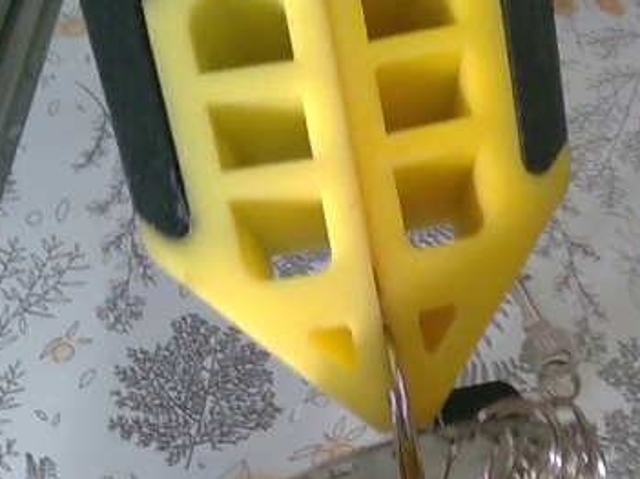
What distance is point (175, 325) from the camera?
0.967 feet

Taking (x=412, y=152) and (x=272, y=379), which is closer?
(x=412, y=152)

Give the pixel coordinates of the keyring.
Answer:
(405, 439)

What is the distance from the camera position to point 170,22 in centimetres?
8.1

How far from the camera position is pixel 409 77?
0.084 m

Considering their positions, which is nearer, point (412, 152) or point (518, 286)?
point (412, 152)

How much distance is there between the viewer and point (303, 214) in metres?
0.088

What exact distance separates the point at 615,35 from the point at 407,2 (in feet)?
1.279

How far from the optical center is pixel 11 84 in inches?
13.86

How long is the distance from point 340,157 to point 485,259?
0.022m

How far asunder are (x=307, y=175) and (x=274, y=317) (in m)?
0.017

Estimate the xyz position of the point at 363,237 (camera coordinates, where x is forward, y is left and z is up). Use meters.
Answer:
(0.083, -0.005, 0.000)

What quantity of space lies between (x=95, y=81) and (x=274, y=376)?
170mm

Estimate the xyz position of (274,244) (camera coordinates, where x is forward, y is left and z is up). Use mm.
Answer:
(97, 6, -1)

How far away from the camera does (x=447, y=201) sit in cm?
9.4

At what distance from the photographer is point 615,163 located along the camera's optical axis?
14.57 inches

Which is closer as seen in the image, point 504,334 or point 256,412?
point 256,412

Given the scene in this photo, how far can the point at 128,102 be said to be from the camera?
0.083 metres
